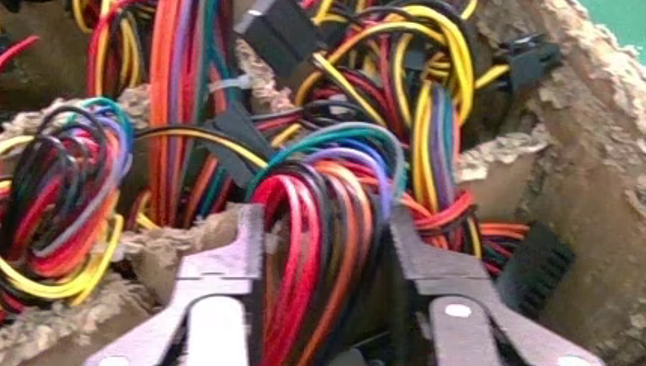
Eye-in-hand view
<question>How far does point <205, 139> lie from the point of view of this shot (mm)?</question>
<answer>187mm</answer>
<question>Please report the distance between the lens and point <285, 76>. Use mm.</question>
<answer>185mm</answer>
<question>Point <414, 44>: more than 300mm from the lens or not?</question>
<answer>no</answer>
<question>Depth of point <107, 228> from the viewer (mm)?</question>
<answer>172mm</answer>
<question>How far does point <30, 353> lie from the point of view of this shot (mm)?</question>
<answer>163mm</answer>
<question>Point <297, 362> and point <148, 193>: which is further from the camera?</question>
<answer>point <148, 193></answer>
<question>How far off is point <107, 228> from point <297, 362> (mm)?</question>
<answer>70mm</answer>
